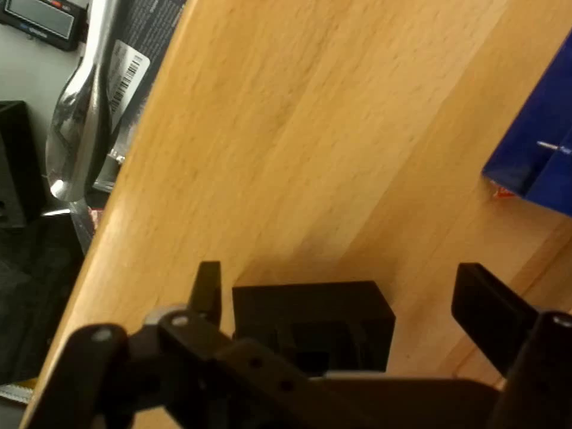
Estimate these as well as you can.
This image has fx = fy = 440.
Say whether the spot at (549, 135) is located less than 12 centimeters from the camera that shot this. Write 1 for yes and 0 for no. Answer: 0
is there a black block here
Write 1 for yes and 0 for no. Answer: 1
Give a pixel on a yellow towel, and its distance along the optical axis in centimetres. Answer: not visible
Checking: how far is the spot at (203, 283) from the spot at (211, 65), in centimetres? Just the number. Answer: 9.1
